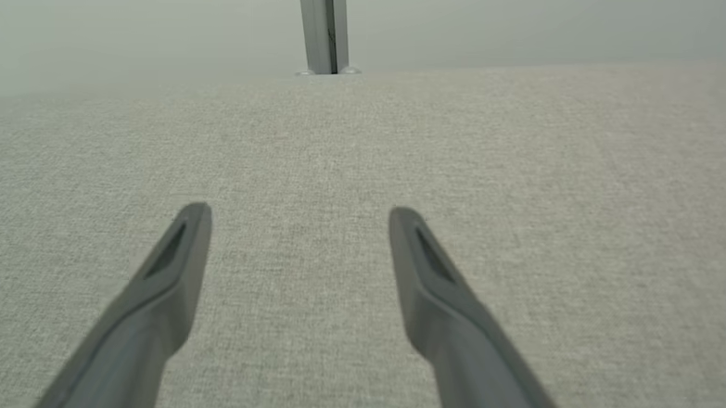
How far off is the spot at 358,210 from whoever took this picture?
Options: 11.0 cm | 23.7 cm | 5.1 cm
23.7 cm

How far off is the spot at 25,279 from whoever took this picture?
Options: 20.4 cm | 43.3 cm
20.4 cm

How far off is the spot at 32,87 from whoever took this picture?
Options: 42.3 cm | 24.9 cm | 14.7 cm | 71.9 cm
71.9 cm

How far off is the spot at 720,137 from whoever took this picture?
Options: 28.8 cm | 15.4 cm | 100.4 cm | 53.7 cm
28.8 cm

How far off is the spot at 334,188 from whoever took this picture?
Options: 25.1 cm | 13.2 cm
25.1 cm

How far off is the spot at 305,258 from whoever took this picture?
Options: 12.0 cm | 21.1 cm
21.1 cm

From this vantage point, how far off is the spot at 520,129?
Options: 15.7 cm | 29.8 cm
29.8 cm

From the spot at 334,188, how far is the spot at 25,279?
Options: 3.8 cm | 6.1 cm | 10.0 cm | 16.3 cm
16.3 cm

